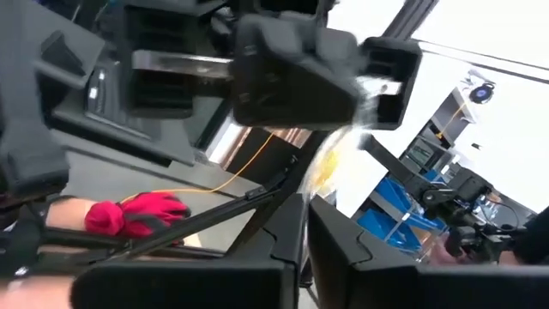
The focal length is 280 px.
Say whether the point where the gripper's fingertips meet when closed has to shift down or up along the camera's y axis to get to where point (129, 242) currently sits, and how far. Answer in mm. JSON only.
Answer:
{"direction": "down", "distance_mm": 111}

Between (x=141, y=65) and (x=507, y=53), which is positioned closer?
(x=141, y=65)

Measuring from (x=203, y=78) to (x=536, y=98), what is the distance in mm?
4800

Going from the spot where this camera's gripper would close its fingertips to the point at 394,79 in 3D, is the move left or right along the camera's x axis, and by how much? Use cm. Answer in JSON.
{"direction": "right", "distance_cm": 7.4}

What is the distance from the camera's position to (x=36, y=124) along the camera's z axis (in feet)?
1.02

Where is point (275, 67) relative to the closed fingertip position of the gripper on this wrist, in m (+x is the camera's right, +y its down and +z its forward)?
(-0.011, -0.063, 0.026)

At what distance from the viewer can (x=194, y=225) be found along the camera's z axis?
444mm

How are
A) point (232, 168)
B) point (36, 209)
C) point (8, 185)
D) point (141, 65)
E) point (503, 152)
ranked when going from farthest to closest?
point (503, 152) > point (232, 168) > point (36, 209) > point (8, 185) > point (141, 65)

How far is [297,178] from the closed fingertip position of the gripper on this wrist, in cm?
37.4

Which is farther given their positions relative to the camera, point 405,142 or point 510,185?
point 510,185

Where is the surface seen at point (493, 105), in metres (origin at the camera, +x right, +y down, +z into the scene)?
(3.095, -0.746, 3.926)

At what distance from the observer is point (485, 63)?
2361 mm

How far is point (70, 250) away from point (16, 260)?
73 millimetres

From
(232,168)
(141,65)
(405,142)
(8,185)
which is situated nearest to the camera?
(141,65)

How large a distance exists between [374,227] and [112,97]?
3.50 meters

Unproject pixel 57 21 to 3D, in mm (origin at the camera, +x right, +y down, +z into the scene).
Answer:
(-669, -414, 835)

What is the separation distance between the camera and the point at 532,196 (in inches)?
141.19

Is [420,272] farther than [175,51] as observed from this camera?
No

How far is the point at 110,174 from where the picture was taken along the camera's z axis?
2146 mm

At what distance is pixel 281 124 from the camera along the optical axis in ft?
0.45

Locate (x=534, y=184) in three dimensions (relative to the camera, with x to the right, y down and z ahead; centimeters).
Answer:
(334.1, 34.6, 356.2)

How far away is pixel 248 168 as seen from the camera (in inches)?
141.45

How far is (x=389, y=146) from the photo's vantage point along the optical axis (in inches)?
122.12

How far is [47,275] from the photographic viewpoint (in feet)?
1.21

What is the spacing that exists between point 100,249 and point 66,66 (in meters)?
0.45

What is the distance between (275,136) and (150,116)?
337.6 centimetres

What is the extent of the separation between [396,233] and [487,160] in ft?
6.12
